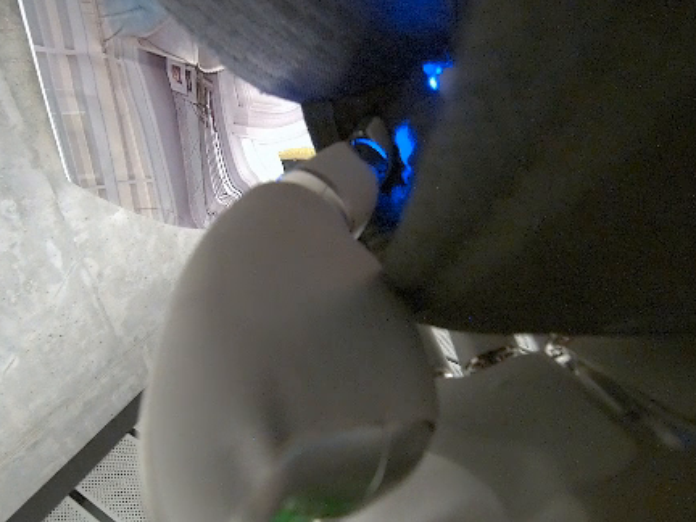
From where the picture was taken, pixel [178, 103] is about 27 inches away.
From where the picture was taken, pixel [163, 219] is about 35 inches away.
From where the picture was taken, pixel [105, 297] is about 39 inches away.
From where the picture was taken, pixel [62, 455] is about 39 inches away.
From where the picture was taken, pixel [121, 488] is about 39 inches away.
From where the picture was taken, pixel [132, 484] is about 39 inches away.
